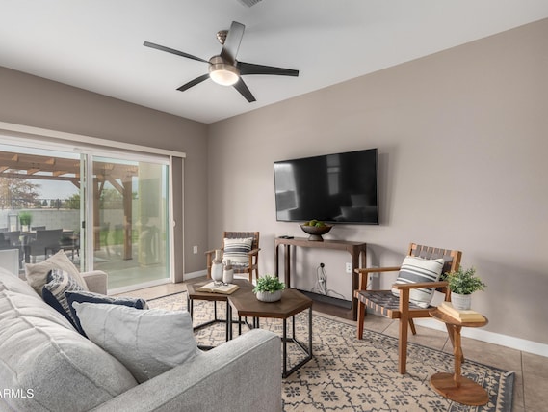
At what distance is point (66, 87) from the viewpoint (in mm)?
3569

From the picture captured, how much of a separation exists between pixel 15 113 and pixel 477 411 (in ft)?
15.5

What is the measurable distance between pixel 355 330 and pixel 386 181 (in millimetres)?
1549

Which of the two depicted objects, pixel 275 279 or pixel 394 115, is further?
pixel 394 115

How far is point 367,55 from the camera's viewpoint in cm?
295

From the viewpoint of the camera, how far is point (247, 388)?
3.62ft

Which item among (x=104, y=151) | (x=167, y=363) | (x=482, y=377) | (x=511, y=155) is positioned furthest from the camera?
(x=104, y=151)

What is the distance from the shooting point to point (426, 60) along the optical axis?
2965mm

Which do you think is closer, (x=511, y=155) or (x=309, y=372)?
(x=309, y=372)

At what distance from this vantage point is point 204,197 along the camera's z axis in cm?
523

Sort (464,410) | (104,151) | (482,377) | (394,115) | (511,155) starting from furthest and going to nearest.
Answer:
(104,151) → (394,115) → (511,155) → (482,377) → (464,410)

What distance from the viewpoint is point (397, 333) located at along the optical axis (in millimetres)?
2781

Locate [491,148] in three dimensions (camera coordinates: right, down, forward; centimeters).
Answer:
(189, -50, 260)

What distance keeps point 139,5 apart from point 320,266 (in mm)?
3161

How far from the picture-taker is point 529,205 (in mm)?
2434

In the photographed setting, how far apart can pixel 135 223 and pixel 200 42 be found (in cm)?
277

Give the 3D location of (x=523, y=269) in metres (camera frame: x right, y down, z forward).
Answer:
(2.04, 0.52, 2.46)

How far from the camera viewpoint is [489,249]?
262cm

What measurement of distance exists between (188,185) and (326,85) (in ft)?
8.81

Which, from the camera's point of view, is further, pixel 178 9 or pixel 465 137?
pixel 465 137

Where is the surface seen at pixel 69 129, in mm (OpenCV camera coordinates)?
(-2455, -916, 3602)

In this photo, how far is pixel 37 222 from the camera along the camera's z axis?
345 centimetres

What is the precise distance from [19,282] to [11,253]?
174 cm
